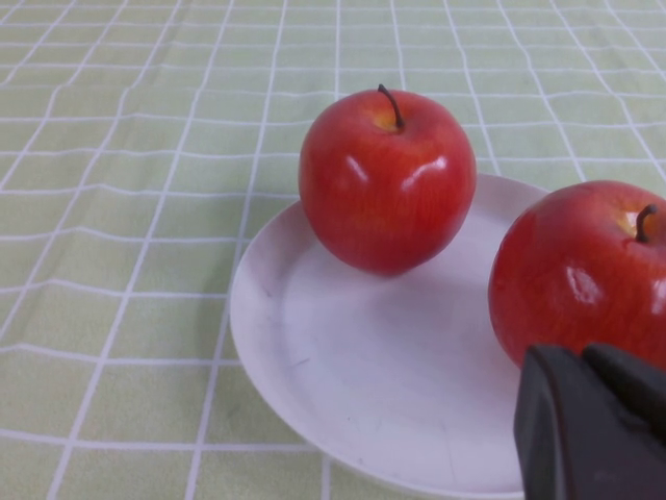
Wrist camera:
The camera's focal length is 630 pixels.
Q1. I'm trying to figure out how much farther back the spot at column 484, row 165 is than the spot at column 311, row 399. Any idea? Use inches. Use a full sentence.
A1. Relative to the camera, the spot at column 484, row 165 is deeper than the spot at column 311, row 399 by 5.1 inches.

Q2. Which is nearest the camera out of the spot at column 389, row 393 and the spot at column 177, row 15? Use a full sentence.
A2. In this photo, of the spot at column 389, row 393 and the spot at column 177, row 15, the one closer to the camera is the spot at column 389, row 393.

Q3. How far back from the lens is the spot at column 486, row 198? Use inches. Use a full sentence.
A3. The spot at column 486, row 198 has a depth from the camera of 13.3 inches.

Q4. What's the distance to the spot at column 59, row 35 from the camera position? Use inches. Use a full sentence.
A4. The distance between the camera and the spot at column 59, row 35 comes out to 20.9 inches.

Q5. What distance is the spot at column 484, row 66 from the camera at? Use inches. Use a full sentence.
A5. The estimated depth of the spot at column 484, row 66 from the camera is 18.9 inches.

